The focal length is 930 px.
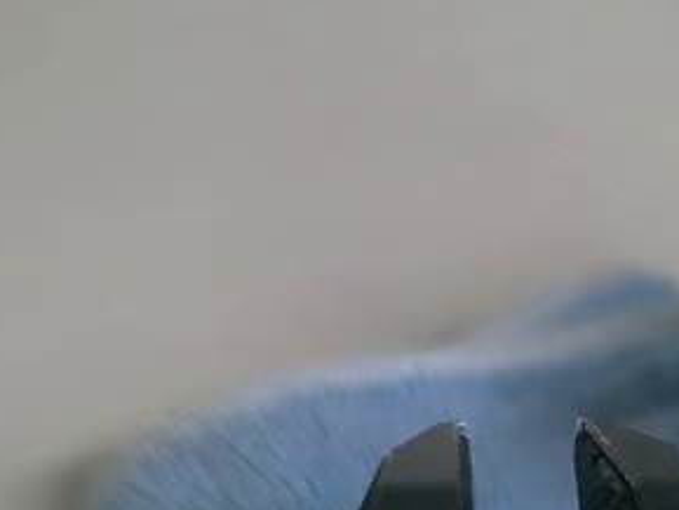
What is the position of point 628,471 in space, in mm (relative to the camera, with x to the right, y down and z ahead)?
(25, 19, 77)

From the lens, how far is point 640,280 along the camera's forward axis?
9.49 inches

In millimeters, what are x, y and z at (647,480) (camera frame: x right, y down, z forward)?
(26, 19, 75)

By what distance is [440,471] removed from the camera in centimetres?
8.0

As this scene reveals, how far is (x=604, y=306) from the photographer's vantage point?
9.20 inches

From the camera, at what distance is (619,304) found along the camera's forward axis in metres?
0.234

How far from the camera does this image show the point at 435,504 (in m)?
0.074

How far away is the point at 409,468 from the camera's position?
0.081 m

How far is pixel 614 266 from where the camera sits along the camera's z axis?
27.6 centimetres

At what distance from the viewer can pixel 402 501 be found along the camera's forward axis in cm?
7.5

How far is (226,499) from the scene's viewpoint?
16.5 centimetres
